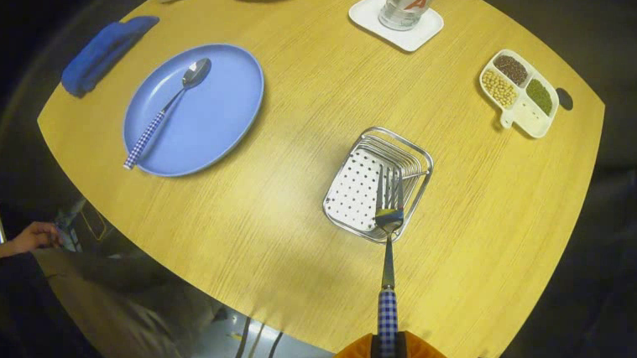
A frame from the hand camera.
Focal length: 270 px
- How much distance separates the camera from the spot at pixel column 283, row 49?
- 373 millimetres
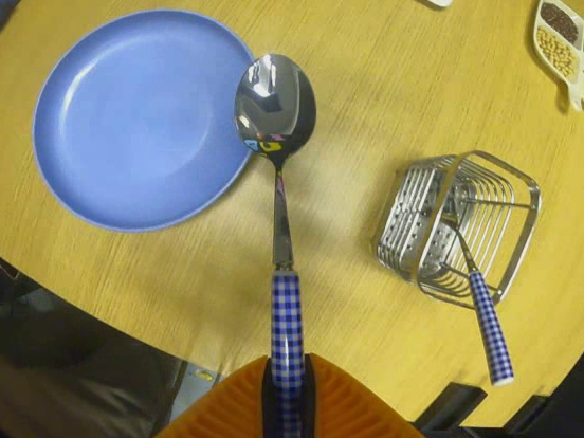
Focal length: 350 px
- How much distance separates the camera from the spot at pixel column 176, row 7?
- 249 millimetres
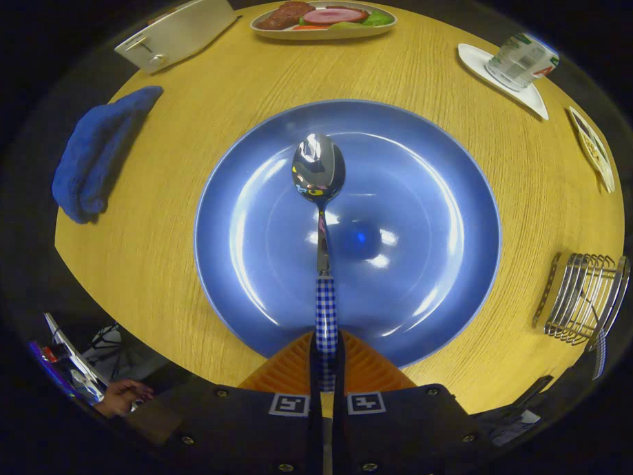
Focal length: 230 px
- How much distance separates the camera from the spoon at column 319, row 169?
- 142 millimetres
